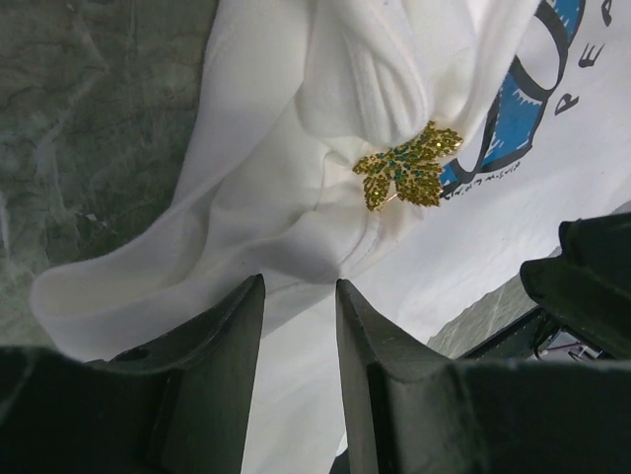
From the viewpoint of this photo, the spot at pixel (283, 90) is twelve centimetres away.
In camera coordinates, the brooch @ (408, 165) has a depth of fifteen centimetres.
The brooch @ (408, 165) and the garment @ (276, 197) sit about five centimetres from each other.
With the spot at pixel (499, 163) set to zero depth, the spot at pixel (319, 451) sits at eight centimetres.
The spot at pixel (594, 455) sits three centimetres from the camera.
